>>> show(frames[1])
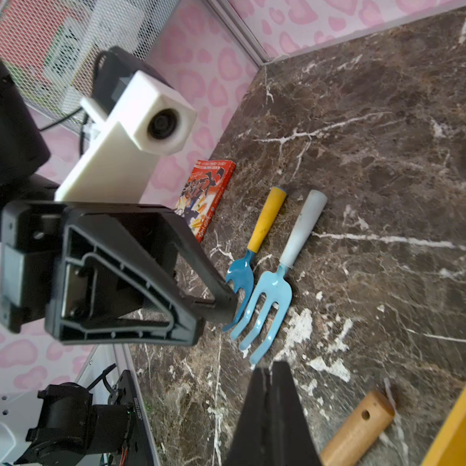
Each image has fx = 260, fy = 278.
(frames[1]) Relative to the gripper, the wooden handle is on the right.
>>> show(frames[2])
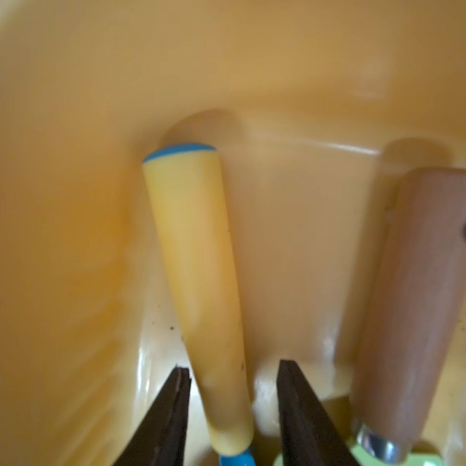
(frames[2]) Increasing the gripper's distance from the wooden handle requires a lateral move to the left.
